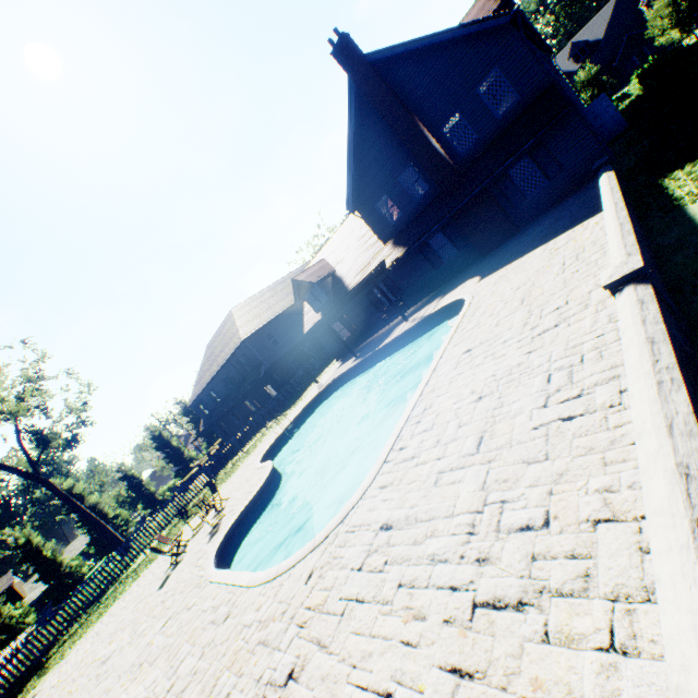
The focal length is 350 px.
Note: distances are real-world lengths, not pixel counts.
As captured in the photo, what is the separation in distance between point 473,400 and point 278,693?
5.01m

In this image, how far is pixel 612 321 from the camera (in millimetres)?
5332

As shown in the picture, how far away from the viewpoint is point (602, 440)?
372cm

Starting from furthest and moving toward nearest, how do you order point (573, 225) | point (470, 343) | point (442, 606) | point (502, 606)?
1. point (573, 225)
2. point (470, 343)
3. point (442, 606)
4. point (502, 606)

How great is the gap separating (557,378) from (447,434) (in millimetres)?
1992

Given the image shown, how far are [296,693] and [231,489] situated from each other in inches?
558

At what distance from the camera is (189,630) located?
7.37 m

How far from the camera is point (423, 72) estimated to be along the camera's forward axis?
15.6 m

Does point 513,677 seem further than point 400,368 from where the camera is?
No

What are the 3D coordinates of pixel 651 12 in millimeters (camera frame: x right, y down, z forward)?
(34146, -37960, 39375)

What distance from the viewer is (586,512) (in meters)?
3.21

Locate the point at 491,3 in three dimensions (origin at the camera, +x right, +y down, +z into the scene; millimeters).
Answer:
(7366, -17865, 18062)

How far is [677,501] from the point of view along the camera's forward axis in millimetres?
1943

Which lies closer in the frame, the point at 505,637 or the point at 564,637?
the point at 564,637

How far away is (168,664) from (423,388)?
7740 mm

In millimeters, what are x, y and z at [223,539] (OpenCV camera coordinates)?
(-3984, 6020, 11039)

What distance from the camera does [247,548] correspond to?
38.0 ft

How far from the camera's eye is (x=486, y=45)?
556 inches

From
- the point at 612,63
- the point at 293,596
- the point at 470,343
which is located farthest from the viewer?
the point at 612,63

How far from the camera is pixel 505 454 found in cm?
465

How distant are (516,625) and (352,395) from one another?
1889 centimetres

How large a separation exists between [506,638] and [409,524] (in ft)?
7.00
